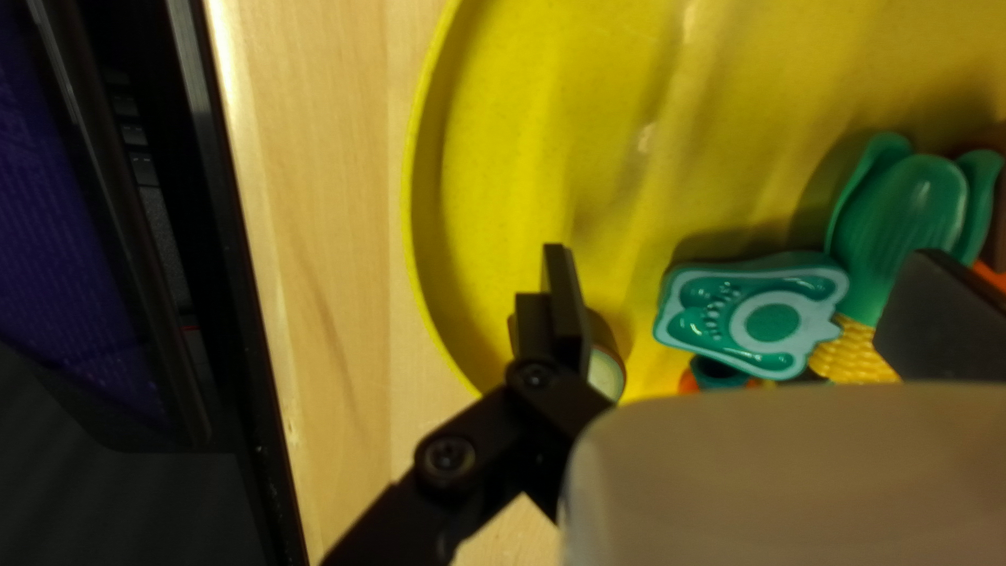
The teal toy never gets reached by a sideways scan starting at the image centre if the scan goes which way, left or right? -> left
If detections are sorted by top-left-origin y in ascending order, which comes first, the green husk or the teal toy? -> the green husk
